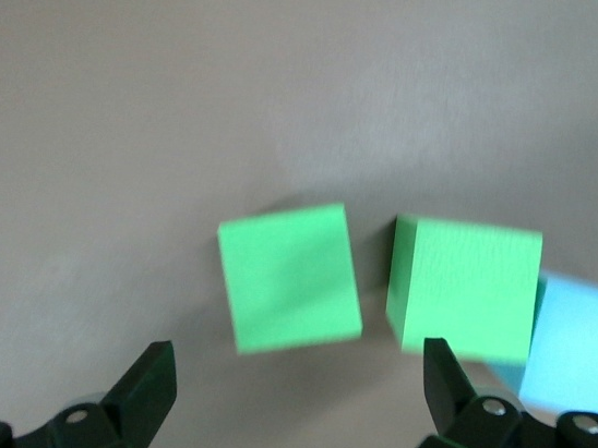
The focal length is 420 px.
I need the approach-axis distance from the fingertips to the light blue block near x=593, y=366.
The light blue block near x=593, y=366: 3.2 centimetres.
Please say whether the light blue block near x=593, y=366 lies to the right of the robot's hand.
Yes.
